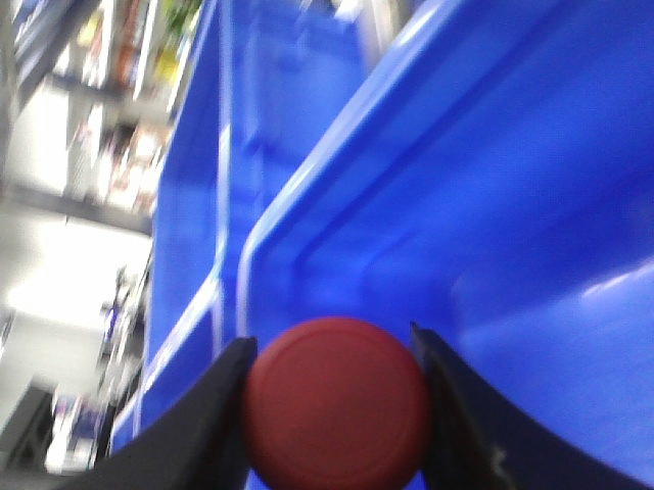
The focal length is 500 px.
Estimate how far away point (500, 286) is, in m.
0.33
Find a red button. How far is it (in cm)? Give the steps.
Pixel: (337, 407)
Edges: (243, 403), (429, 403)
Size in pixels = 429 - 243 = 186 px
True size ≈ 3.6 cm
Distance from the camera = focal length × true size / size in pixels = 500 × 3.6 / 186 = 9.7 cm
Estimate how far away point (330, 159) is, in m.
0.22
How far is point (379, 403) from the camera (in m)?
0.10
